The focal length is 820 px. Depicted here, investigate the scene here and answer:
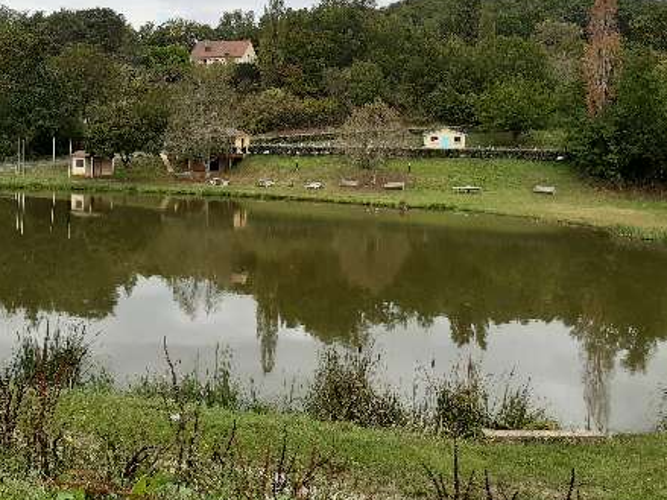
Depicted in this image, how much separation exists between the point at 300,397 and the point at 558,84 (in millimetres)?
52148

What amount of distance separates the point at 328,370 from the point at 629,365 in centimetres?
694

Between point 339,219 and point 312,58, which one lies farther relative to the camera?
point 312,58

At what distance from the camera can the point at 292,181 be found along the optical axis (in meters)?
47.3

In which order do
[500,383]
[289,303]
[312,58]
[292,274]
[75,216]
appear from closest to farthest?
[500,383], [289,303], [292,274], [75,216], [312,58]

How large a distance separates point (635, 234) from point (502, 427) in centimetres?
2193

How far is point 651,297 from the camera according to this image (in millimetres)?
22504

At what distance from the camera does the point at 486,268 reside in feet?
86.9

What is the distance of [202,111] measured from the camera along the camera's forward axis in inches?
1935

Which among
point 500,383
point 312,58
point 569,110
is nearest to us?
point 500,383

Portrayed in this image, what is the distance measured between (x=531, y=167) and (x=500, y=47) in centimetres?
2016

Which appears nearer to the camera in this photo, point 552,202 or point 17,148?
point 552,202

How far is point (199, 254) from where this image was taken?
28053 millimetres

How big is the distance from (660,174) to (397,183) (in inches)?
543

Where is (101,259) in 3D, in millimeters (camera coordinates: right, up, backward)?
(-7531, -292, -26567)

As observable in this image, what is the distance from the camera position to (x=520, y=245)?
30.7 meters

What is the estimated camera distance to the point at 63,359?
13.4 m

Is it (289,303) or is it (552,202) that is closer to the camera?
(289,303)

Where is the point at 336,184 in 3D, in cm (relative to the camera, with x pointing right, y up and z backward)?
(17, 370, -4649)

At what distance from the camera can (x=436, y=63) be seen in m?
63.0

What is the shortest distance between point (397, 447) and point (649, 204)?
3361 centimetres

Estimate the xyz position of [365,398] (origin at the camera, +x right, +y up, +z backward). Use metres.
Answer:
(0.48, -2.23, -12.43)

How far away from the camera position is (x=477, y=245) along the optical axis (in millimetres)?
30650
